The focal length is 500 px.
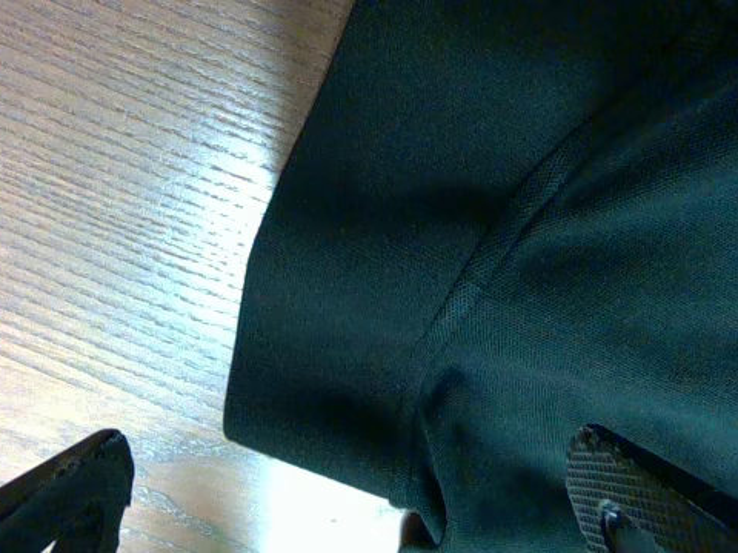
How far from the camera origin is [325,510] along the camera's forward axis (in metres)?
0.21

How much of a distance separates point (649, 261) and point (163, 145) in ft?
0.48

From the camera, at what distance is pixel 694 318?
0.16 meters

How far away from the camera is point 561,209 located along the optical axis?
0.470 ft

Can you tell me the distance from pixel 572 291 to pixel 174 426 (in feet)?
0.49

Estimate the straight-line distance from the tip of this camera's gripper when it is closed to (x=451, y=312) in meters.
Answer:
0.07

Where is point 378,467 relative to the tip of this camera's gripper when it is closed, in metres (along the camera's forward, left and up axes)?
(0.096, -0.008, -0.039)

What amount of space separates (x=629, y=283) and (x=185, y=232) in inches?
5.33

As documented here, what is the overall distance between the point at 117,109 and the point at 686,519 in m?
0.15

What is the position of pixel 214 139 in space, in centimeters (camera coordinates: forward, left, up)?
(13.8, 4.3, 3.9)

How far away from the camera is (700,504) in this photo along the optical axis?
0.07 m

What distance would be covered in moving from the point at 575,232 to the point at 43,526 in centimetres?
13.9

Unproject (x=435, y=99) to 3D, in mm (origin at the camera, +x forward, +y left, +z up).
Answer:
(133, -17, 47)

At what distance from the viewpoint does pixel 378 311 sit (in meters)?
0.16

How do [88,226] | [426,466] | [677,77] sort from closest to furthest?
[677,77]
[88,226]
[426,466]

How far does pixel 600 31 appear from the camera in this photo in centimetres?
12.5

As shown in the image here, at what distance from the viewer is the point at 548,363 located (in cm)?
16.0

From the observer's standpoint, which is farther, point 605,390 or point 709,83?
point 605,390

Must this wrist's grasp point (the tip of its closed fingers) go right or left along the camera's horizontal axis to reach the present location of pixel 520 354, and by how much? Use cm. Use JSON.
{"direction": "right", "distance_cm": 5.2}

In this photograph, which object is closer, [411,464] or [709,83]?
[709,83]

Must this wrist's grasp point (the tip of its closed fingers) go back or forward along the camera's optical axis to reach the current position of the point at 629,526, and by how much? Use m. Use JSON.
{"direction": "back", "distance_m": 0.018}

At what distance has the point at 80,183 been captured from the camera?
5.71 inches

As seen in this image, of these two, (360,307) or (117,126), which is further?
(360,307)

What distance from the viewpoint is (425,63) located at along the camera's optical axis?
0.13m

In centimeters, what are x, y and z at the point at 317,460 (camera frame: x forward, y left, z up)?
(19.1, 2.0, -7.1)

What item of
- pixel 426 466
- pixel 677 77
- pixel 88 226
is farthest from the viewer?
pixel 426 466
